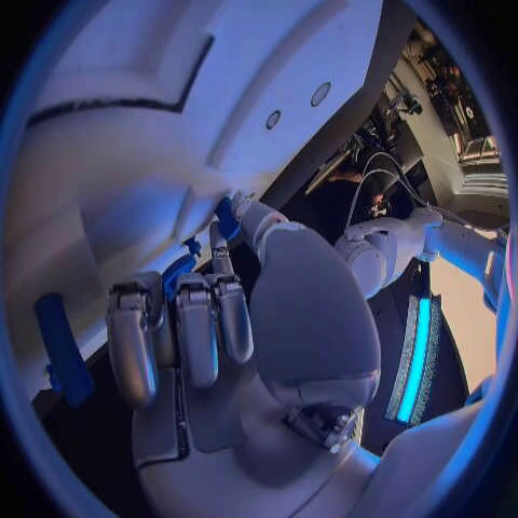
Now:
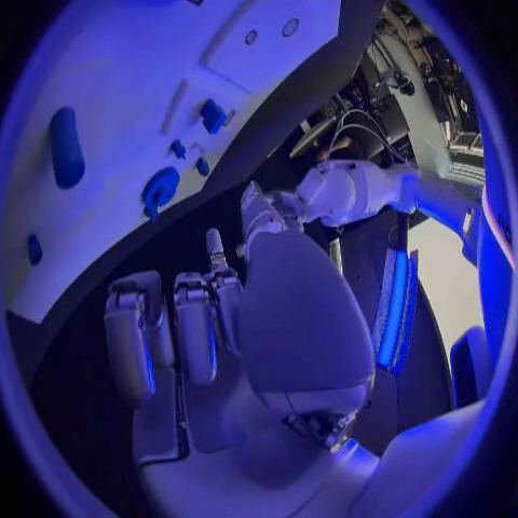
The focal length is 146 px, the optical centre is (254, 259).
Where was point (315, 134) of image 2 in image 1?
[330, 170]
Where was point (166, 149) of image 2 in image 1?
[179, 246]
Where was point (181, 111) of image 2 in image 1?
[191, 218]
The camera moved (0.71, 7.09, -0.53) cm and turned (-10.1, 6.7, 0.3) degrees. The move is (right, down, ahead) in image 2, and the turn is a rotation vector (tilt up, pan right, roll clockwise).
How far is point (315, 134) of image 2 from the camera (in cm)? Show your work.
Match in image 1: (330, 170)
Lens distortion: too large to triangulate
Depth by eye: about 115.1 cm
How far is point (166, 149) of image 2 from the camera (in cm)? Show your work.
Match in image 1: (179, 246)
Lens distortion: too large to triangulate
Depth by eye: about 13.8 cm
